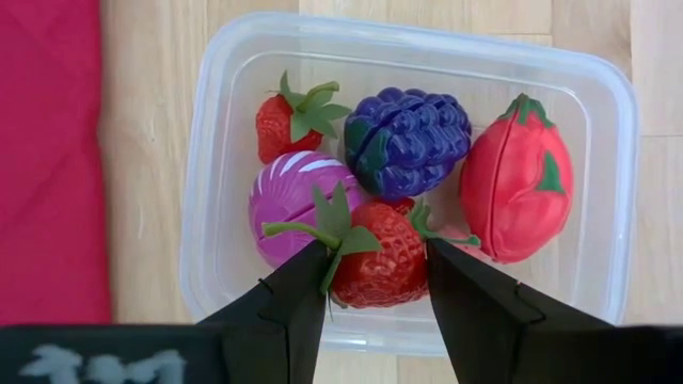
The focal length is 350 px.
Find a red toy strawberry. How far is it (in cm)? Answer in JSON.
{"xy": [374, 238], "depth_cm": 9.1}
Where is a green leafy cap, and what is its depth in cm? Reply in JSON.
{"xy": [316, 112], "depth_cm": 14.9}
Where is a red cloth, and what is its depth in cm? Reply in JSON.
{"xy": [53, 241], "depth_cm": 16.6}
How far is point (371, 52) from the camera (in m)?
0.135
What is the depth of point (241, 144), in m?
0.181
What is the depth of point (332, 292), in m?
0.098
